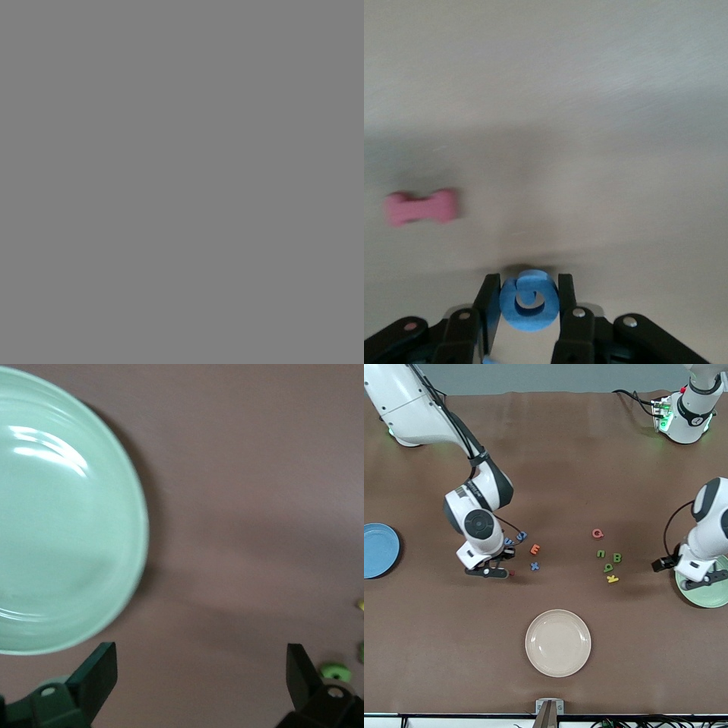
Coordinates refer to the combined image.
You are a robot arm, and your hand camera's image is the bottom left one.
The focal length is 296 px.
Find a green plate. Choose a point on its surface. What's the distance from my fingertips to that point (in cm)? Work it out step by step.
Where the fingertips would meet: at (201, 660), depth ≈ 16.4 cm
Green plate: at (89, 590), depth ≈ 23.1 cm
Forward = object depth - fingertip depth = 23.1 - 16.4 = 6.7 cm
Right of the fingertips ≈ -9.2 cm
Down from the fingertips ≈ -2.9 cm
Straight-line distance = √(forward² + right² + down²) = √(6.7² + (-9.2)² + (-2.9)²) = 11.7 cm
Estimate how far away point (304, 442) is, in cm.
21.9
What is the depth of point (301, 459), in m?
0.222
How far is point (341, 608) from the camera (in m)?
0.248
